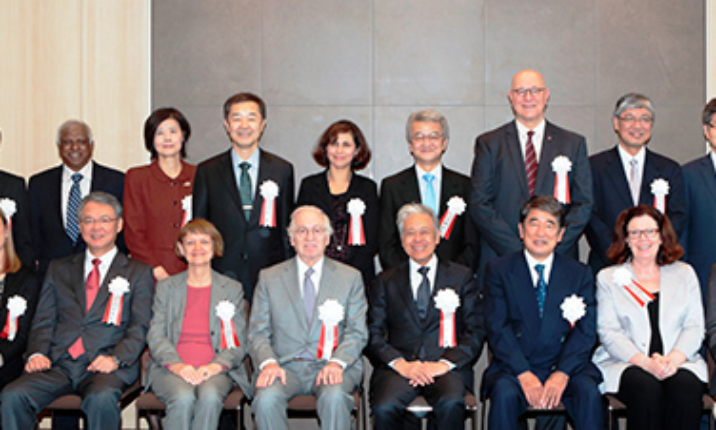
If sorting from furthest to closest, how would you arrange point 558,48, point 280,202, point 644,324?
point 558,48, point 280,202, point 644,324

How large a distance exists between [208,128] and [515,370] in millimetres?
2770

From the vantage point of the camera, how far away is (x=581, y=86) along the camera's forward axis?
619 cm

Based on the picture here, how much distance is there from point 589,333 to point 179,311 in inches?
74.1

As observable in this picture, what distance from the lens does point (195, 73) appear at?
6321 millimetres

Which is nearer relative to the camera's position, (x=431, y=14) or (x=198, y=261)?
(x=198, y=261)

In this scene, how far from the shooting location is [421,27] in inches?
246

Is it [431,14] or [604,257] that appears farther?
[431,14]

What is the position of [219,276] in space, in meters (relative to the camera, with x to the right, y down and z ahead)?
(-0.65, 0.29, 4.79)

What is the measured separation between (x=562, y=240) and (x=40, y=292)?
2.53 m

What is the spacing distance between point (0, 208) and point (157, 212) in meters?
0.75

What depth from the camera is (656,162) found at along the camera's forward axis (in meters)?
5.10

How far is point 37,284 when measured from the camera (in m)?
4.89

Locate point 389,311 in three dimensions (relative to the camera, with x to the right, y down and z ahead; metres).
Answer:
(0.15, 0.45, 4.69)

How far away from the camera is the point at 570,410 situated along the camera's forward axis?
4.33 metres

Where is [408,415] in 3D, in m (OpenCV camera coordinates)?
(0.23, 0.92, 4.55)

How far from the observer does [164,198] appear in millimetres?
5289

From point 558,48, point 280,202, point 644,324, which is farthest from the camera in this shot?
point 558,48

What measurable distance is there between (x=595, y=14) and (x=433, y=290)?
249cm

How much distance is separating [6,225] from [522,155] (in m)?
2.55

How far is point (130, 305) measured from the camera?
4.80 meters

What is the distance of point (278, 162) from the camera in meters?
5.29

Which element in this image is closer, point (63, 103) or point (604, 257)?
point (604, 257)
